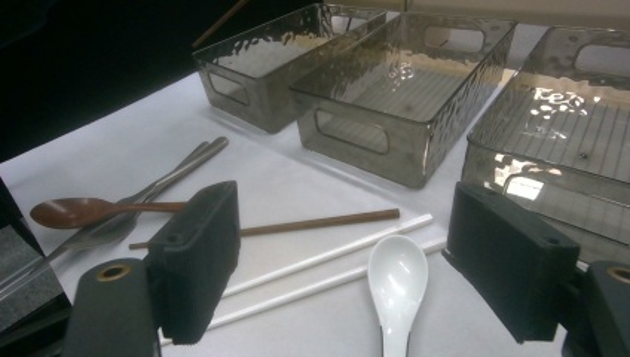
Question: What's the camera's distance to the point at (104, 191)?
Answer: About 15 in

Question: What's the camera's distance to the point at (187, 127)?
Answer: About 18 in

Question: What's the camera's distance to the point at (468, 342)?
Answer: About 8 in

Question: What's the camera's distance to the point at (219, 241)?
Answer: About 3 in

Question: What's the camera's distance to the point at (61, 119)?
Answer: About 28 in

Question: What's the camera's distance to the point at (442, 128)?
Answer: About 11 in

